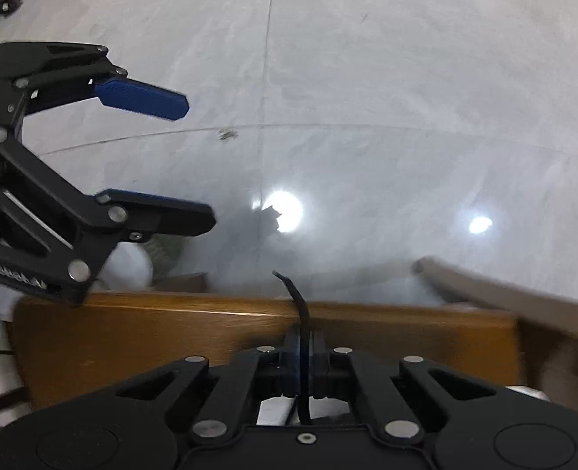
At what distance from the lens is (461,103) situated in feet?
1.907

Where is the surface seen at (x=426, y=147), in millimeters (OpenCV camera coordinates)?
(260, -173, 575)

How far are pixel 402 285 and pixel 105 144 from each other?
2.201 ft

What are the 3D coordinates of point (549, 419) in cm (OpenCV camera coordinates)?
(5.6, 3.8, 4.5)

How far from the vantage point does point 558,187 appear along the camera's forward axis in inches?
22.07

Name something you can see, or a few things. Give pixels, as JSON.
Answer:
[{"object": "dark shoelace", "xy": [299, 302]}]

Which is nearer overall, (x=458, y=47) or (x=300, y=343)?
(x=300, y=343)

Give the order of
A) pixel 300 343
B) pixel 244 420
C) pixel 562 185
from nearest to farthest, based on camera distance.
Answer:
pixel 244 420 < pixel 300 343 < pixel 562 185

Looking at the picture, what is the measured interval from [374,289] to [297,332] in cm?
47.5

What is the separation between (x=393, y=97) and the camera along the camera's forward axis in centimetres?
58.6

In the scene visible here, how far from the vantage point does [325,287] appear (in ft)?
1.874

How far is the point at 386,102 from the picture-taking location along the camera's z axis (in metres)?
0.586

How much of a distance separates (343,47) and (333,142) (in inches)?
9.01

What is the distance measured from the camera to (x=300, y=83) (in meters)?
0.597

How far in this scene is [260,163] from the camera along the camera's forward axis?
58.7 cm

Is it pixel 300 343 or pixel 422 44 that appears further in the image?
pixel 422 44

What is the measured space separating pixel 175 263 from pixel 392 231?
401 millimetres

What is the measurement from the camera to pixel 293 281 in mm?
566
